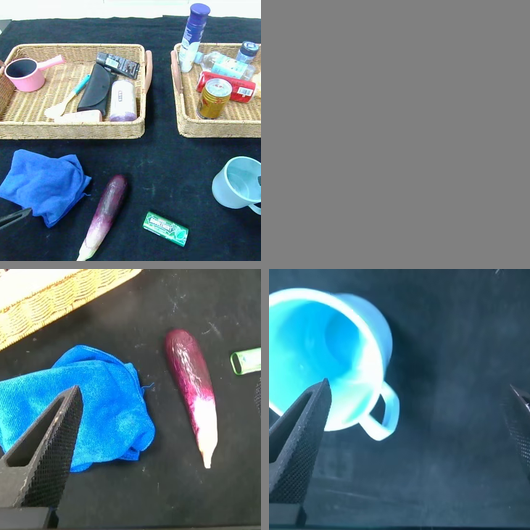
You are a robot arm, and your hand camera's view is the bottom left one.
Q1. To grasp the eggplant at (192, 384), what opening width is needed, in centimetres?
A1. 3.5 centimetres

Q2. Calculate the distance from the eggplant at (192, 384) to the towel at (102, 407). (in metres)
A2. approx 0.106 metres

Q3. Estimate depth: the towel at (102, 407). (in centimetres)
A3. The towel at (102, 407) sits about 24.3 centimetres away.

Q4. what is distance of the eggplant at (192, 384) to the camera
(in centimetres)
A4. It's about 27.4 centimetres away.

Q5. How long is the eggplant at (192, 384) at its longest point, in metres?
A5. I make the eggplant at (192, 384) about 0.149 metres.

